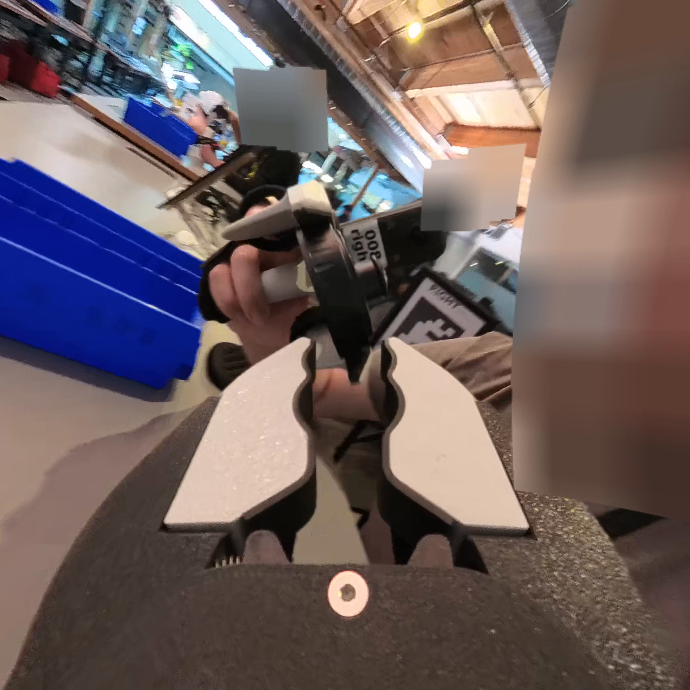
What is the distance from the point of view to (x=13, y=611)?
18.3cm

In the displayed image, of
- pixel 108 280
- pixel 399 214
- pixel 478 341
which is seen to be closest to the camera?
pixel 399 214

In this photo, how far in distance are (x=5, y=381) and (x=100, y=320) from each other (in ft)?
0.285

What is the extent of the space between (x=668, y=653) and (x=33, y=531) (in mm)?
421

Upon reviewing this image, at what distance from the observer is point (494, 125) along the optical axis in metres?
4.887

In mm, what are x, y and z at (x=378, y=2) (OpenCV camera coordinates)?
(394, -3869, 3965)

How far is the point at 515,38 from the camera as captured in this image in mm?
3340

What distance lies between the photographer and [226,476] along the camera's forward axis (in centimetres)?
7.0

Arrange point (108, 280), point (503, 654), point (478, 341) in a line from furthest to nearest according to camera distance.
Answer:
point (108, 280) > point (478, 341) > point (503, 654)

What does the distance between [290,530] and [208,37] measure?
726.2cm

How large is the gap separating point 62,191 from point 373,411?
0.497 metres

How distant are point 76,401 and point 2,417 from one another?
0.053m

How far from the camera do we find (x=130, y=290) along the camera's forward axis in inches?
19.84

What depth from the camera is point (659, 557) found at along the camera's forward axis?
0.749ft

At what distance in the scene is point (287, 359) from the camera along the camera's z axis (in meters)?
0.111

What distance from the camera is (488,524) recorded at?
0.061m

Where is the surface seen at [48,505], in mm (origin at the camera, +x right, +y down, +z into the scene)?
(-211, 116, 235)

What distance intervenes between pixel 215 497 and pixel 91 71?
269.44 inches

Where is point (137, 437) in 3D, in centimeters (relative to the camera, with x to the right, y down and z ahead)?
(-20.1, 9.1, 32.1)

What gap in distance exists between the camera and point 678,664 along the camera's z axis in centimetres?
19.2

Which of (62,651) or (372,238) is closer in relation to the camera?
(62,651)

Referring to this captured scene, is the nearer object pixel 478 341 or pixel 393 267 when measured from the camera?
pixel 393 267

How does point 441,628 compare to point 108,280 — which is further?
point 108,280
